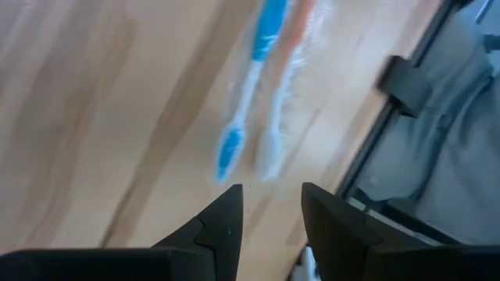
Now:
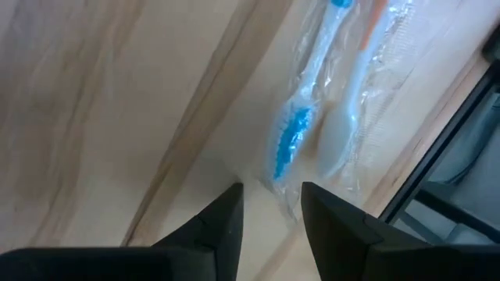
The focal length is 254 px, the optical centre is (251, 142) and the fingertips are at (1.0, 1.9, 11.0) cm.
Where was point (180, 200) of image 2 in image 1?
[153, 199]
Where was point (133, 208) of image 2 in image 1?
[113, 206]
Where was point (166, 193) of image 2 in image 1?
[141, 194]
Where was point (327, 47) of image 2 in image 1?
[251, 88]
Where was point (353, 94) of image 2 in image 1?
[275, 120]
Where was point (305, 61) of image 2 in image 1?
[237, 98]
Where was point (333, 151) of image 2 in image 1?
[266, 162]
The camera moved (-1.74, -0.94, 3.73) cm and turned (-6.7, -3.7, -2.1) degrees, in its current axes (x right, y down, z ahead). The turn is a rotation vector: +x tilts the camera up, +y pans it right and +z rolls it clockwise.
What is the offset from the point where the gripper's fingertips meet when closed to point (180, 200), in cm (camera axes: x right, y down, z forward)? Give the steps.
Same point in image 1: (153, 199)
Lens distortion: small
With the camera's turn undone = (153, 199) rotated by (6.7, 3.7, 2.1) degrees = (172, 164)
Disparity in y = 164 - 200 = -36 px
Pixels from centre = 164 - 142 = 22 px
Depth = (focal length * move down - pixels from centre * move ahead) / disparity = (254 * (-0.94) - 22 * 3.73) / (-36) = (-238.76 - 82.06) / (-36) = -320.82 / (-36) = 8.9 cm
Right of the camera = (x - centre x) * depth / focal length = (180 - 251) * 8.9 / 254 = -2.5 cm
Down from the camera = (y - centre y) * depth / focal length = (200 - 142) * 8.9 / 254 = 2.0 cm
From the fingertips = (right, down, depth) - fingertips = (-2.5, 2.0, 8.9) - (1.0, 1.9, 11.0) = (-3.5, 0.1, -2.1) cm
Between the fingers? maybe
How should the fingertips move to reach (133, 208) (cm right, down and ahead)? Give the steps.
Same point in image 1: (113, 206)
Lens distortion: small
With the camera's turn undone = (113, 206) rotated by (6.7, 3.7, 2.1) degrees = (135, 169)
Disparity in y = 169 - 208 = -39 px
Pixels from centre = 169 - 142 = 27 px
Depth = (focal length * move down - pixels from centre * move ahead) / disparity = (254 * (-0.94) - 27 * 3.73) / (-39) = (-238.76 - 100.71) / (-39) = -339.47 / (-39) = 8.7 cm
Right of the camera = (x - centre x) * depth / focal length = (133 - 251) * 8.7 / 254 = -4.0 cm
Down from the camera = (y - centre y) * depth / focal length = (208 - 142) * 8.7 / 254 = 2.3 cm
From the fingertips = (right, down, depth) - fingertips = (-4.0, 2.3, 8.7) - (1.0, 1.9, 11.0) = (-5.0, 0.4, -2.3) cm
Between the fingers? no
